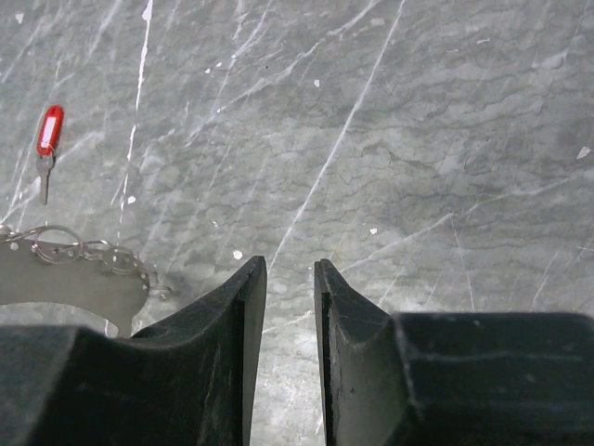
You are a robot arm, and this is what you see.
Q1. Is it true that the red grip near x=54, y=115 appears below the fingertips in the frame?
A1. nope

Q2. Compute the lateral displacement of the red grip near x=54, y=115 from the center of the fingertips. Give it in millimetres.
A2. left 233

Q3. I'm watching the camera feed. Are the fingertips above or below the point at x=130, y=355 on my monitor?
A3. above

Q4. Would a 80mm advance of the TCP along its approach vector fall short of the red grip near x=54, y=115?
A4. yep

